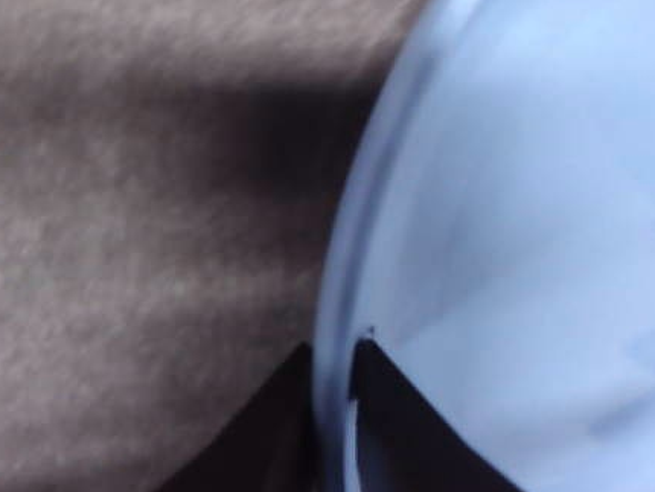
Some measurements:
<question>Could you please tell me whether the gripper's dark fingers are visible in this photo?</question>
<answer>Yes, the gripper's dark fingers are visible at the bottom of the photo.</answer>
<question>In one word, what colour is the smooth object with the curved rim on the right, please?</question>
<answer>Blue</answer>
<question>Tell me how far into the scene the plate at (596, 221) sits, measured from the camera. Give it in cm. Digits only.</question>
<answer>14.4</answer>
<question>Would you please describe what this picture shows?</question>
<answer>A blurry close-up shows dark gripper fingers at the curved rim of a smooth, pale object beside a brownish textured surface.</answer>
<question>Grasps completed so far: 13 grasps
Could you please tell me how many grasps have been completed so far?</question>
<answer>13 grasps</answer>
